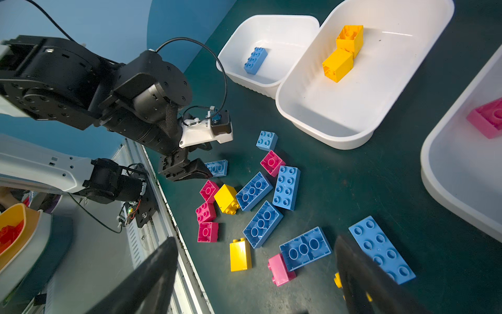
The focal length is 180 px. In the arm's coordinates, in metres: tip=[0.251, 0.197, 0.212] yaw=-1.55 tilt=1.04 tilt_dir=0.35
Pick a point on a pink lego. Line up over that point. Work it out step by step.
Pink lego: pixel (283, 276)
Going straight down, the gripper lands at: (315, 245)
Error right in the image ≈ -0.045 m
Error up in the image ≈ -0.033 m
Image right, in the arm's axes = (cos(yaw), sin(yaw)) = (cos(-1.55), sin(-1.55)) = (0.021, -1.000)
Image up, in the arm's axes = (-sin(yaw), cos(yaw)) = (1.000, 0.021)
Move = error right × image right + error up × image up = -0.045 × (0.021, -1.000) + (-0.033) × (1.000, 0.021) = (-0.034, 0.044) m
New position = tip + move = (0.251, 0.197) + (-0.034, 0.044) = (0.217, 0.241) m
Length of the move = √((-0.034)² + 0.044²) = 0.056 m
Already lined up (within 0.02 m)? 0.056 ≥ 0.02, so no
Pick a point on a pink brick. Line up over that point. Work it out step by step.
Pink brick: pixel (206, 214)
Going straight down, the gripper lands at: (315, 245)
Error right in the image ≈ -0.197 m
Error up in the image ≈ 0.051 m
Image right, in the arm's axes = (cos(yaw), sin(yaw)) = (cos(-1.55), sin(-1.55)) = (0.021, -1.000)
Image up, in the arm's axes = (-sin(yaw), cos(yaw)) = (1.000, 0.021)
Move = error right × image right + error up × image up = -0.197 × (0.021, -1.000) + 0.051 × (1.000, 0.021) = (0.047, 0.198) m
New position = tip + move = (0.251, 0.197) + (0.047, 0.198) = (0.298, 0.395) m
Length of the move = √(0.047² + 0.198²) = 0.204 m
Already lined up (within 0.02 m)? 0.204 ≥ 0.02, so no
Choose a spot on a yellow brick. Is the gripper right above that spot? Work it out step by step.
Yellow brick: pixel (338, 63)
Going straight down, the gripper lands at: (315, 245)
Error right in the image ≈ 0.087 m
Error up in the image ≈ 0.261 m
Image right, in the arm's axes = (cos(yaw), sin(yaw)) = (cos(-1.55), sin(-1.55)) = (0.021, -1.000)
Image up, in the arm's axes = (-sin(yaw), cos(yaw)) = (1.000, 0.021)
Move = error right × image right + error up × image up = 0.087 × (0.021, -1.000) + 0.261 × (1.000, 0.021) = (0.263, -0.082) m
New position = tip + move = (0.251, 0.197) + (0.263, -0.082) = (0.514, 0.115) m
Length of the move = √(0.263² + (-0.082)²) = 0.275 m
Lined up (within 0.02 m)? 0.275 ≥ 0.02, so no
